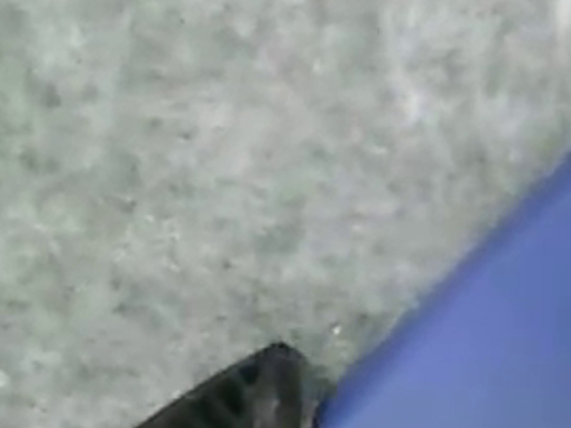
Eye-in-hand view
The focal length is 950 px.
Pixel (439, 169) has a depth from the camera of 10.7 centimeters.
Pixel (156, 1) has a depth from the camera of 10.4 centimeters.
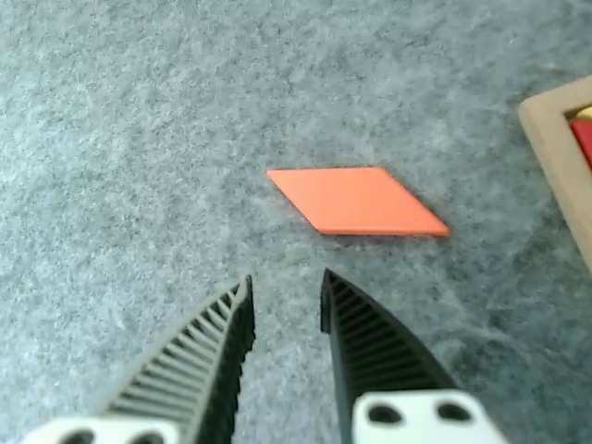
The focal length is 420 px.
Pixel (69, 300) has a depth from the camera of 19.0 centimeters.
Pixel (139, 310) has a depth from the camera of 17.8 centimeters.
